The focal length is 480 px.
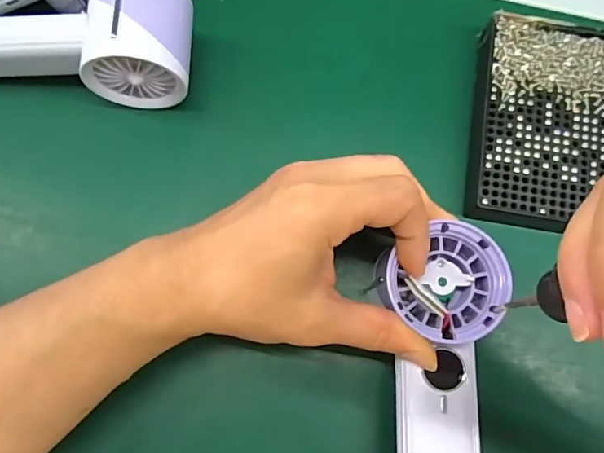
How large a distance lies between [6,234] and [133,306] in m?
0.141

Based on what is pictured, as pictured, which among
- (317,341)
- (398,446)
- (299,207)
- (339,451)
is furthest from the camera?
(339,451)

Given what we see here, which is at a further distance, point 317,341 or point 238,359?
point 238,359

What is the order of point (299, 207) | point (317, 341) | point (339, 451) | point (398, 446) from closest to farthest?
point (299, 207) < point (317, 341) < point (398, 446) < point (339, 451)

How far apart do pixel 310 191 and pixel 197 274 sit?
0.065 m

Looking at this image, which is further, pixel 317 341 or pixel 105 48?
pixel 105 48

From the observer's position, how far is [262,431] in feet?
0.923

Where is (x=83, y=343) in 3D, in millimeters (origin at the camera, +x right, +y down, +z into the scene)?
(-98, 53, 211)

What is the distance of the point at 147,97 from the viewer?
0.312 metres

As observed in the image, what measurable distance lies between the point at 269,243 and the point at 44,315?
112 mm

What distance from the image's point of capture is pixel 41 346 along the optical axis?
209mm

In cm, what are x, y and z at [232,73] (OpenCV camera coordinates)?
(-4.8, -10.6, 32.9)

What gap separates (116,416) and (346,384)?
0.135m

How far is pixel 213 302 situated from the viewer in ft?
0.706

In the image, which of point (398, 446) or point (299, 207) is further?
point (398, 446)

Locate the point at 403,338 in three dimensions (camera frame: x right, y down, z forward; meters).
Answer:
(0.049, 0.054, 0.233)

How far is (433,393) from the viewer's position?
24.5 centimetres

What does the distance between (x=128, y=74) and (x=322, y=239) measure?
169 mm

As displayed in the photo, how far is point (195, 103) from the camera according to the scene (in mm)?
325

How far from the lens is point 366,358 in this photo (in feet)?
0.960

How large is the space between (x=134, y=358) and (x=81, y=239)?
4.40 inches

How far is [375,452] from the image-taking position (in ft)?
0.925

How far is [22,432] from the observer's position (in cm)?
21.4
